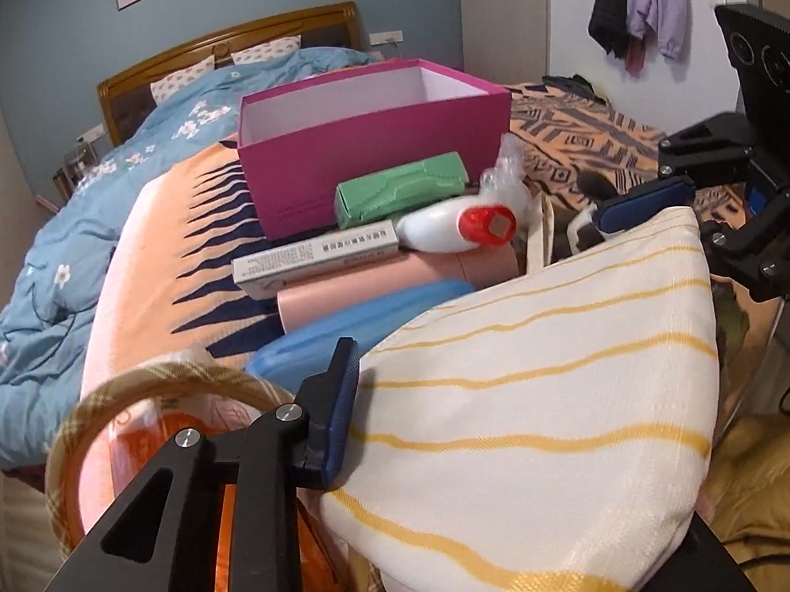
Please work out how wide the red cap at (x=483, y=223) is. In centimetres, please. Approximately 2.2 centimetres.
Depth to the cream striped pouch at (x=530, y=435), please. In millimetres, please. Approximately 56 millimetres.
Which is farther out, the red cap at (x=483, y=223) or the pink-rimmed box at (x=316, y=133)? The pink-rimmed box.
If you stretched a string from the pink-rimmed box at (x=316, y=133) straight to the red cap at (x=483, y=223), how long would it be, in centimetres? Approximately 18.5 centimetres.
